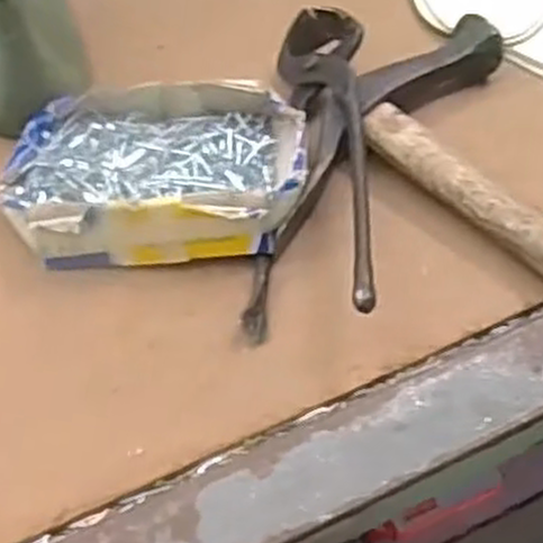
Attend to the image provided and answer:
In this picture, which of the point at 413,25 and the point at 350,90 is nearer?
the point at 350,90

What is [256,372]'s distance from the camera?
354 mm

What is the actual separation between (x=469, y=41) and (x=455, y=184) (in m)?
0.09

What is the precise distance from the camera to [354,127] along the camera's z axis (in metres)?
0.39

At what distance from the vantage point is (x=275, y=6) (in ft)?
1.58

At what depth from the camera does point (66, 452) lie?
33.6cm

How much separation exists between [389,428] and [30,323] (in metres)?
0.15

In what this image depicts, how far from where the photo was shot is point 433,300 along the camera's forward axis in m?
0.37

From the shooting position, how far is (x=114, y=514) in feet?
1.06

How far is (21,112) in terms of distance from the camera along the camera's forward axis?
1.352ft

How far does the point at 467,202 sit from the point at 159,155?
0.14m

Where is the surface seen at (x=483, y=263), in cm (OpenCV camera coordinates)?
(9.2, -0.3, 38.3)

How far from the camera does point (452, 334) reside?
36.7cm

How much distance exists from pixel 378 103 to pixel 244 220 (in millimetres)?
96

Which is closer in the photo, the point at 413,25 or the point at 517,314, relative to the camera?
the point at 517,314

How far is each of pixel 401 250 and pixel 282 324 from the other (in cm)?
6.4

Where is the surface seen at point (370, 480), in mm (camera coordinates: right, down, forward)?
(38, 79, 328)

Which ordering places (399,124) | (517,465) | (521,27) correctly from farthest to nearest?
(517,465) > (521,27) > (399,124)

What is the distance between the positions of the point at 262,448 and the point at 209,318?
0.207 feet

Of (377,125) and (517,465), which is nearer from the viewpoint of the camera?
(377,125)

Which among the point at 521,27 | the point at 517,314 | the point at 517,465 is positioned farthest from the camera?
the point at 517,465

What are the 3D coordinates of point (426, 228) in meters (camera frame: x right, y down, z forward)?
(0.069, -0.019, 0.390)

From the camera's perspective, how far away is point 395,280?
1.243 ft
